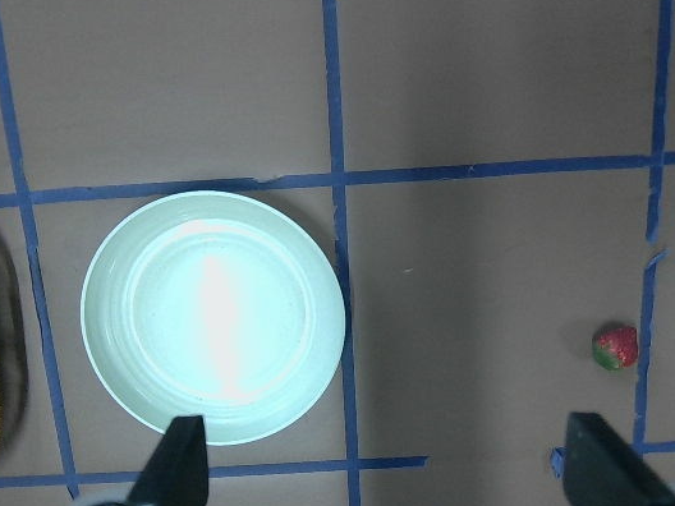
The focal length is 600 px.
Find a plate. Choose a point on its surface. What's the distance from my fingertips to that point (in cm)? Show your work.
Where the fingertips would meet: at (384, 430), depth ≈ 15.9 cm
Plate: at (212, 313), depth ≈ 46.6 cm
Forward = object depth - fingertip depth = 46.6 - 15.9 = 30.7 cm
Right of the fingertips ≈ -11.2 cm
Down from the fingertips ≈ -1.7 cm
Total distance = √(forward² + right² + down²) = √(30.7² + (-11.2)² + (-1.7)²) = 32.7 cm
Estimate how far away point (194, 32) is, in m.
0.427
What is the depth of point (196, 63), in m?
0.431
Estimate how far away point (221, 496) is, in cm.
50.9
